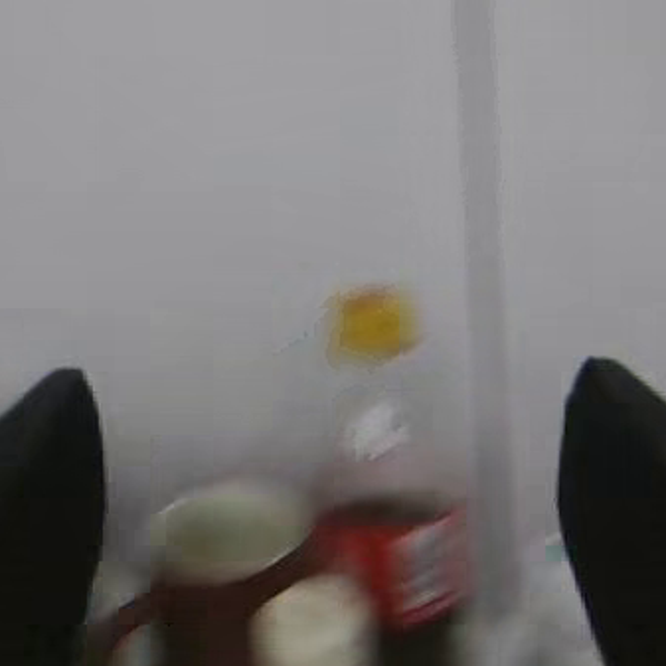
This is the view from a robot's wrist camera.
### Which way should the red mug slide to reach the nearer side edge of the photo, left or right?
Left.

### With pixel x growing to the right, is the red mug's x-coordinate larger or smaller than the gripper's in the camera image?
Smaller.

